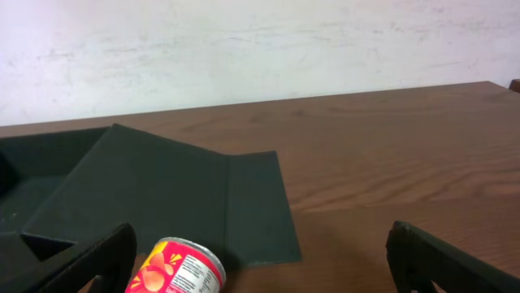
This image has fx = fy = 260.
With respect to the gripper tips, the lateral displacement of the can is 2.2 inches left.
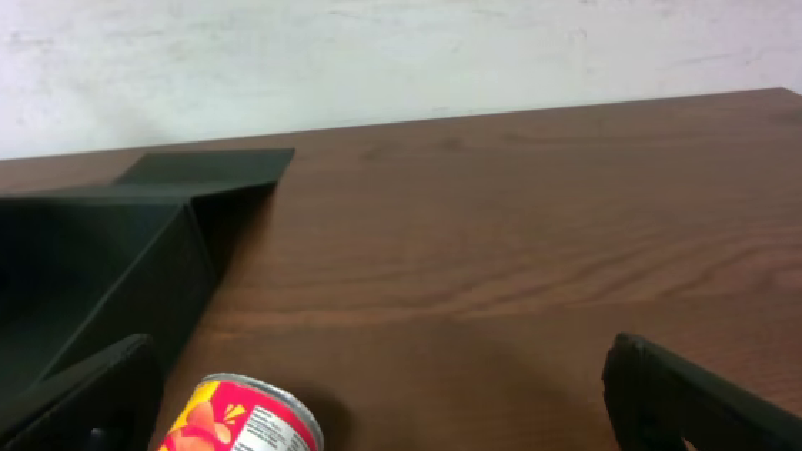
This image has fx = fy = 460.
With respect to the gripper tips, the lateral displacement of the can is 2.2 inches left.
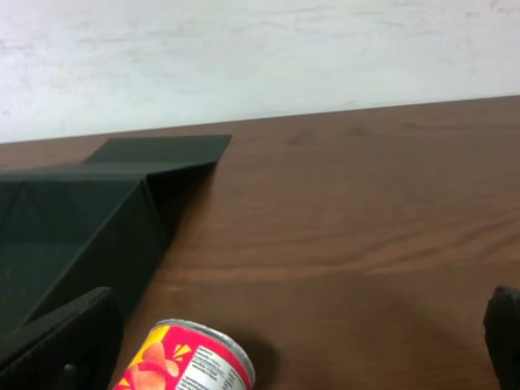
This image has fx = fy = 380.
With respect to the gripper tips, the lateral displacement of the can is 2.2 inches left.
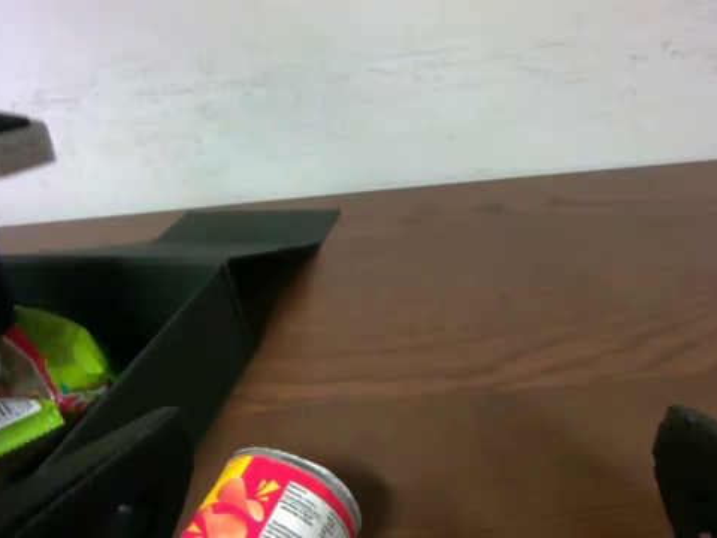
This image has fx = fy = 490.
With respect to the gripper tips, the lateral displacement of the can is 2.2 inches left.
